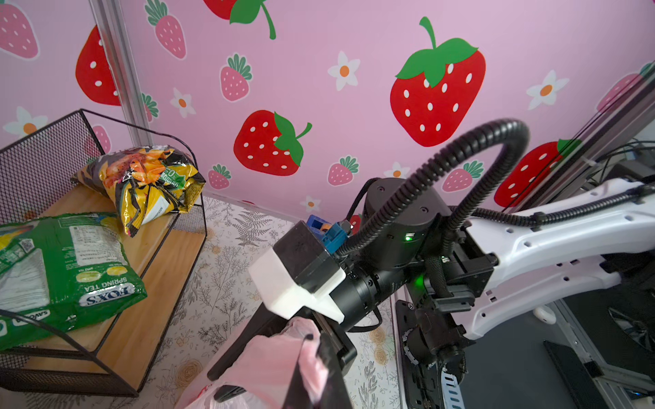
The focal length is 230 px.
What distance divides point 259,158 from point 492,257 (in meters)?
0.540

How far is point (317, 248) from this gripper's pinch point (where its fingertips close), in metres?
0.045

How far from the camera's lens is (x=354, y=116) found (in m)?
0.509

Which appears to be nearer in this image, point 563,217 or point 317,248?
point 317,248

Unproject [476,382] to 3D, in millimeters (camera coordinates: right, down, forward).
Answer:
(331, 325, 473)

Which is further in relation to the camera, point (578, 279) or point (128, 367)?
point (128, 367)

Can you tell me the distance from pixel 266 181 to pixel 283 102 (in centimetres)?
21.7

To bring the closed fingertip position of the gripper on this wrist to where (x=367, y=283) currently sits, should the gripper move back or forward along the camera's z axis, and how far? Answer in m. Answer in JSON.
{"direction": "forward", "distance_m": 0.118}

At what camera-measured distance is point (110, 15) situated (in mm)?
447

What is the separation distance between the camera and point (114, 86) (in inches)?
20.63

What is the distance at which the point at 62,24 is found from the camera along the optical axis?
405mm

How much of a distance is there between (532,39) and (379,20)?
10.23 inches

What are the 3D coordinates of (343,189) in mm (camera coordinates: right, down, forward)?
(71, -64, 634)

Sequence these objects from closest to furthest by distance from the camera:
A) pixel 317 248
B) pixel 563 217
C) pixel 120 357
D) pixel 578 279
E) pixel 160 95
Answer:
pixel 317 248 → pixel 563 217 → pixel 578 279 → pixel 120 357 → pixel 160 95

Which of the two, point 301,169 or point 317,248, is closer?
point 317,248

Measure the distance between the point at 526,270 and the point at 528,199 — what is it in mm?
457

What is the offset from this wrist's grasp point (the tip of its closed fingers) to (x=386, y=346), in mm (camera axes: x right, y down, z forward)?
(144, 208, 385)

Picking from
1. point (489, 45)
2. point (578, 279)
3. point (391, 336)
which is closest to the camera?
point (578, 279)

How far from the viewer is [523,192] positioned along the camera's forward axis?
57.3cm

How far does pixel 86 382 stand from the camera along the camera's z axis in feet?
0.947

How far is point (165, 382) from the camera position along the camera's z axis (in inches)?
13.95

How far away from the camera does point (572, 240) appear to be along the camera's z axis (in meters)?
0.224

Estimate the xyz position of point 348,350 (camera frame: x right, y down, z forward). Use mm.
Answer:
(24, 96, 172)

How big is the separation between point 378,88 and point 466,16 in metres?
0.165

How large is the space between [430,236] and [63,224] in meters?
0.391

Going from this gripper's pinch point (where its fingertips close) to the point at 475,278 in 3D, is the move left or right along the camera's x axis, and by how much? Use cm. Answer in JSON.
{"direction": "right", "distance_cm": 15.7}

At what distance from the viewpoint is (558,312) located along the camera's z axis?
65.4 centimetres
